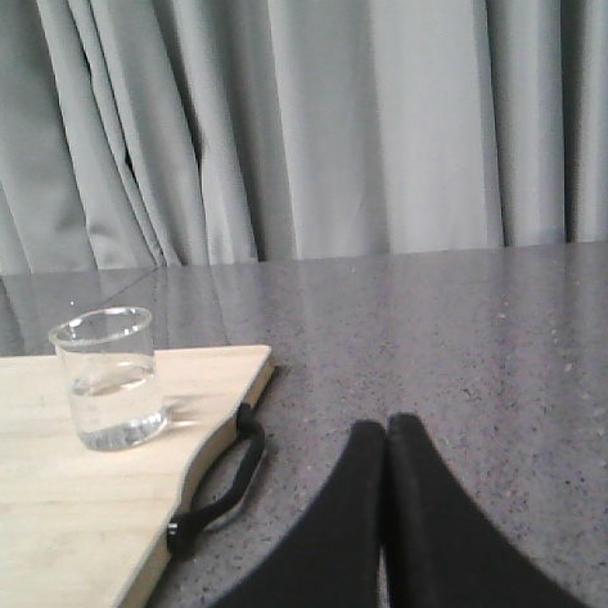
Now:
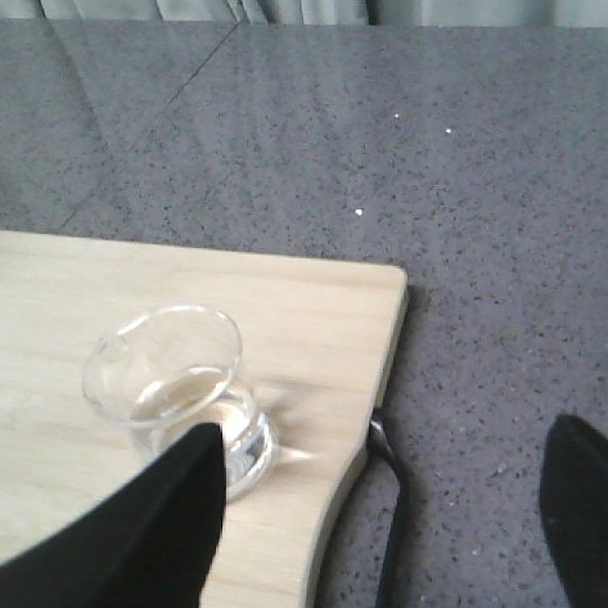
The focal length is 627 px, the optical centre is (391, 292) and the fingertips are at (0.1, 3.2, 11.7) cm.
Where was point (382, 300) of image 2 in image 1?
[252, 358]
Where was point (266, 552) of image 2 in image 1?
[158, 461]
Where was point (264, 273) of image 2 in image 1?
[168, 357]
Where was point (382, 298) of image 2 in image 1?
[252, 358]
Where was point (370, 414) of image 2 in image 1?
[239, 403]
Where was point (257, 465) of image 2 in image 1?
[155, 431]
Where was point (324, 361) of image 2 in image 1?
[208, 386]
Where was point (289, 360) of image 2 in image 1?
[183, 388]
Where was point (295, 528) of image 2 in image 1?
[179, 450]
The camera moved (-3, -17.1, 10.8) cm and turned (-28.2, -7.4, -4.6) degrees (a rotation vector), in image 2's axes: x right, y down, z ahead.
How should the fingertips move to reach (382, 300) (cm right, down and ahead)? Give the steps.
Match in image 1: (252, 358)
Lens distortion: small
With the camera's turn undone = (252, 358) rotated by (28.2, 7.4, 4.6) degrees = (337, 29)
Disparity in y = 29 - 300 = -271 px
Pixels from centre = 29 - 292 = -263 px
Depth = (focal length * move down - pixels from centre * move ahead) / disparity = (627 * (-17.1) - (-263) * 10.8) / (-271) = (-10721.7 - (-2840.4)) / (-271) = -7881.3 / (-271) = 29.1 cm
Right of the camera = (x - centre x) * depth / focal length = (382 - 391) * 29.1 / 627 = -0.4 cm
Down from the camera = (y - centre y) * depth / focal length = (300 - 292) * 29.1 / 627 = 0.4 cm
From the fingertips = (right, down, depth) - fingertips = (-0.4, 0.4, 29.1) - (0.1, 3.2, 11.7) = (-0.5, -2.8, 17.4) cm
Would the fingertips close on that exact spot? no
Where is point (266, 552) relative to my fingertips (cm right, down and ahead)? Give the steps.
Match in image 1: (158, 461)
Lens distortion: small
With the camera's turn undone = (158, 461) rotated by (28.2, 7.4, 4.6) degrees = (248, 130)
Disparity in y = 130 - 552 = -422 px
Pixels from centre = 130 - 292 = -162 px
Depth = (focal length * move down - pixels from centre * move ahead) / disparity = (627 * (-17.1) - (-162) * 10.8) / (-422) = (-10721.7 - (-1749.6)) / (-422) = -8972.1 / (-422) = 21.3 cm
Right of the camera = (x - centre x) * depth / focal length = (266 - 391) * 21.3 / 627 = -4.2 cm
Down from the camera = (y - centre y) * depth / focal length = (552 - 292) * 21.3 / 627 = 8.8 cm
From the fingertips = (right, down, depth) - fingertips = (-4.2, 8.8, 21.3) - (0.1, 3.2, 11.7) = (-4.3, 5.6, 9.6) cm
Would the fingertips close on that exact spot? no
